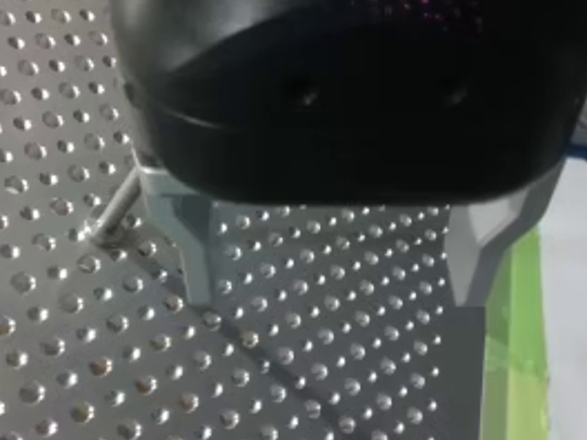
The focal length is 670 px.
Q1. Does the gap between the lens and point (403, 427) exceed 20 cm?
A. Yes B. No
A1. A. Yes

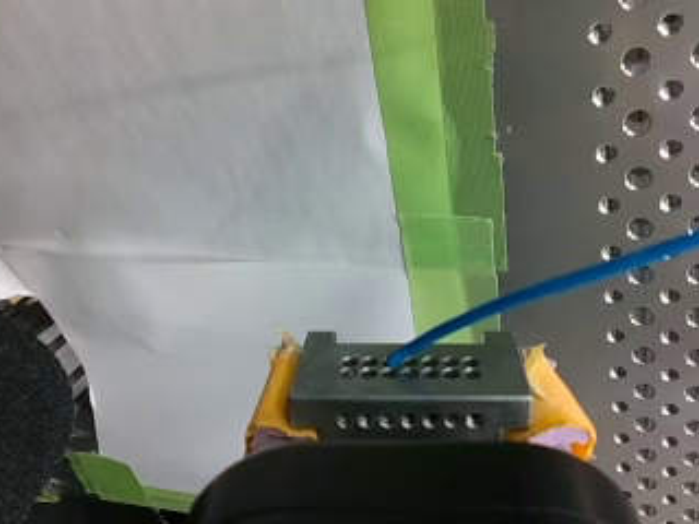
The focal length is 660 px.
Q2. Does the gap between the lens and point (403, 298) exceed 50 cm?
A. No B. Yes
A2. A. No

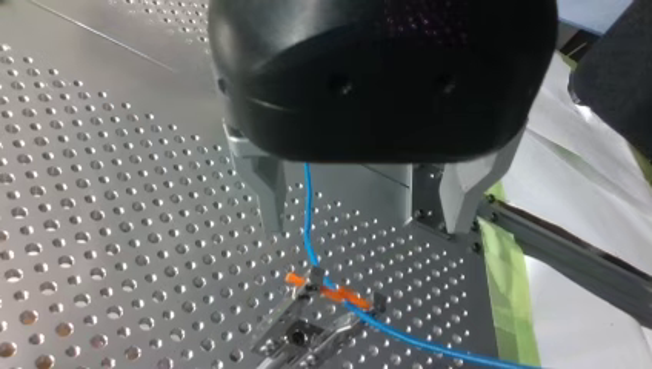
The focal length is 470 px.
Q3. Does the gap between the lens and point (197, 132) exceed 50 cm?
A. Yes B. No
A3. B. No

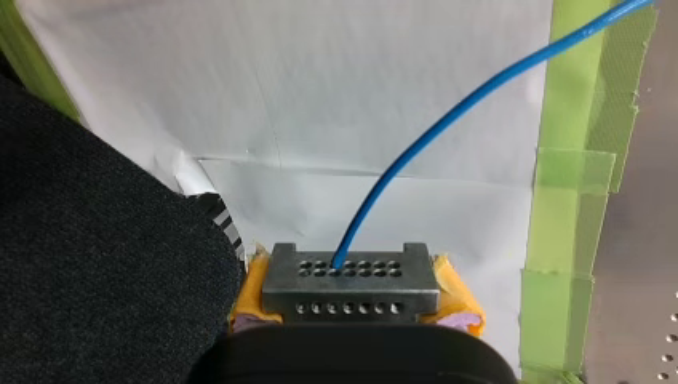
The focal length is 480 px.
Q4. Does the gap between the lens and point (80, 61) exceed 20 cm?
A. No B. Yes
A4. B. Yes

